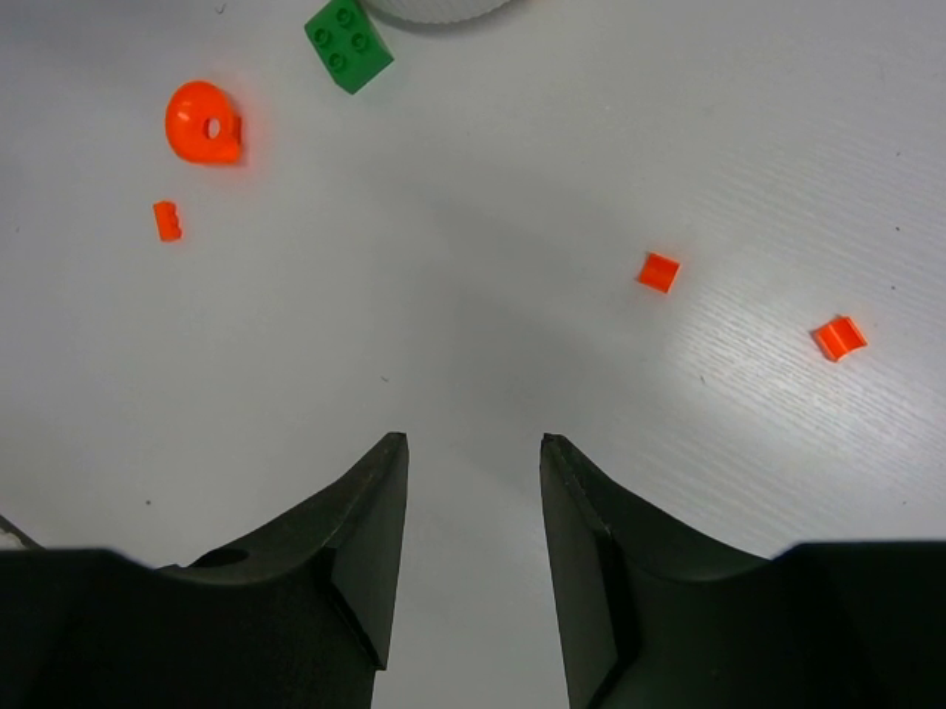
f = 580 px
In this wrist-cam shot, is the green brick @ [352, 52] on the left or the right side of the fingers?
left
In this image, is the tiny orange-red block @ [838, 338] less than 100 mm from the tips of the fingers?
no
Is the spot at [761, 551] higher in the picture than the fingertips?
no
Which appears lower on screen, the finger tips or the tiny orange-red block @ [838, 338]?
the finger tips
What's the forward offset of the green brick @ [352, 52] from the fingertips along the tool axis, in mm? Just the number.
247
